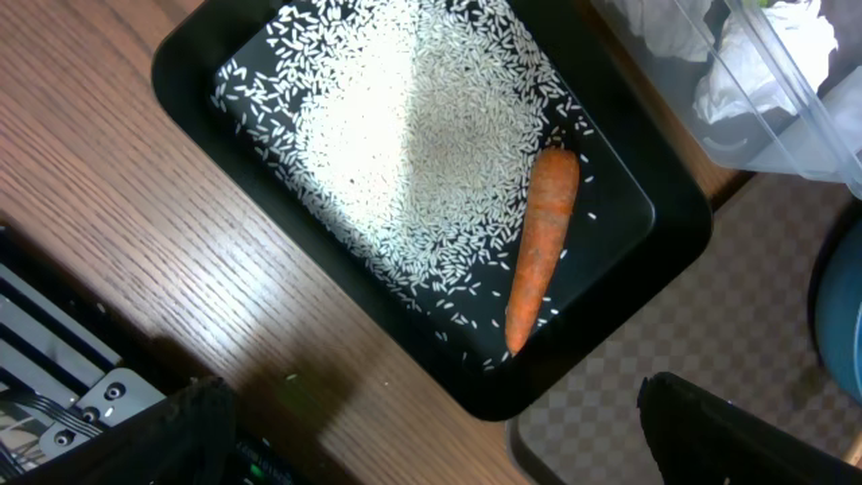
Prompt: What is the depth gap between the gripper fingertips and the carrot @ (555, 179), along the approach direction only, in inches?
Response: Approx. 6.7 in.

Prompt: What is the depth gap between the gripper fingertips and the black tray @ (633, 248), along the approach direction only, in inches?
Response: Approx. 7.5 in.

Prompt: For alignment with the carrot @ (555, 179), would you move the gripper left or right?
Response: Right.

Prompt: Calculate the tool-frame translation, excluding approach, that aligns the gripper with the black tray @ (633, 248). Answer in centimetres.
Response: Right 13.4 cm, down 5.9 cm.

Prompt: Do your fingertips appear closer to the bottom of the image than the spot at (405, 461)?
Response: No.

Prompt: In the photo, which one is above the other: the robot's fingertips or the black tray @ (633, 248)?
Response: The black tray @ (633, 248).

